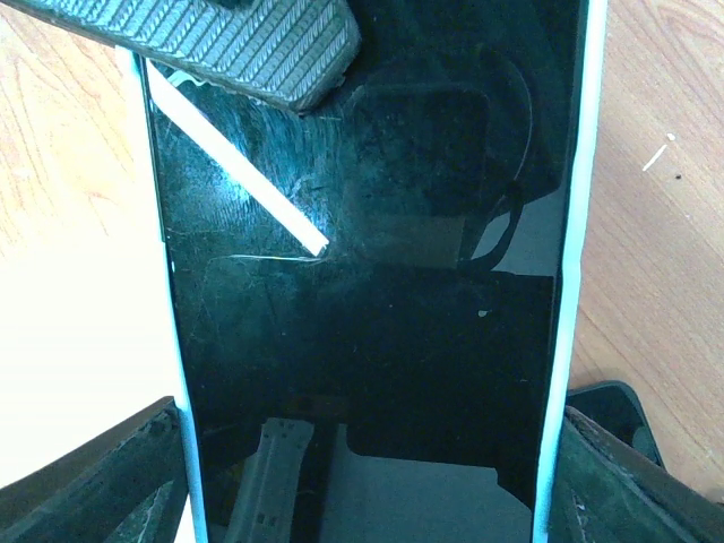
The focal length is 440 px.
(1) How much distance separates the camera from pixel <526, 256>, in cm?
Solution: Approximately 8.3 cm
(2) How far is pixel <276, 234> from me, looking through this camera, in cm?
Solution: Approximately 8.6 cm
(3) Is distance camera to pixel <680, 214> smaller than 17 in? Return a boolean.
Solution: True
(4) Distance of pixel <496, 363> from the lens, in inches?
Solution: Approximately 3.5 in
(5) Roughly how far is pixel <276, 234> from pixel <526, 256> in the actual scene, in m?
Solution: Approximately 0.048 m
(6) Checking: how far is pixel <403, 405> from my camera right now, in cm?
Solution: Approximately 9.2 cm
